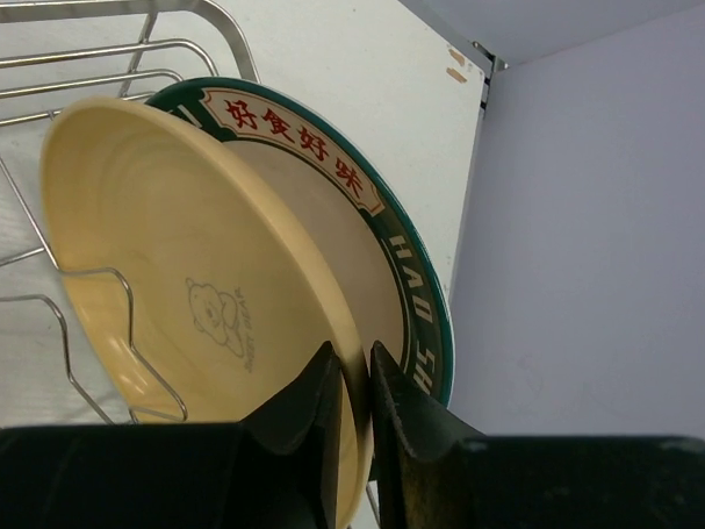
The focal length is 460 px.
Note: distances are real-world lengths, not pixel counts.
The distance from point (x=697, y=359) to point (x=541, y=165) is 23 cm.
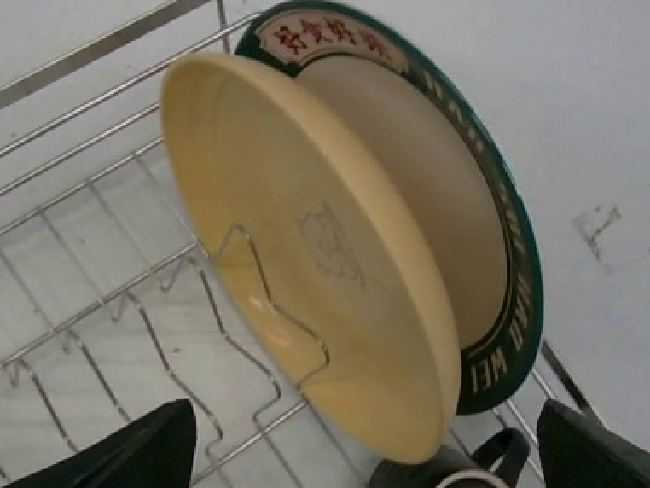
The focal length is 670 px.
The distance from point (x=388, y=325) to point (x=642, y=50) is 32 cm.
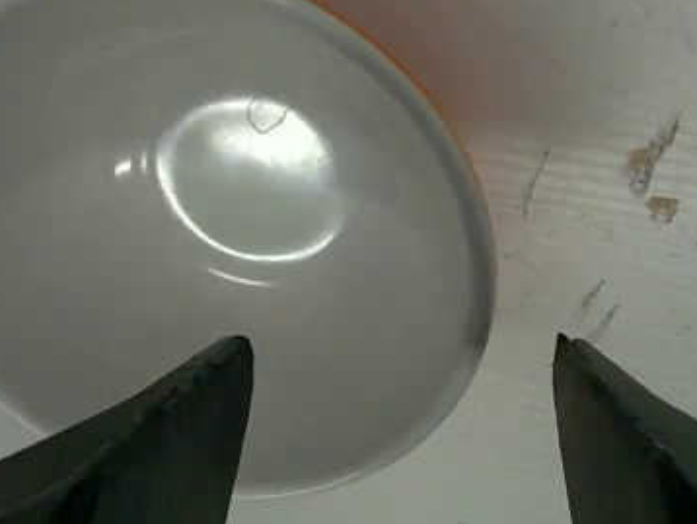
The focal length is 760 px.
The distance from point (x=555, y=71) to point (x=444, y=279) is 5 cm.
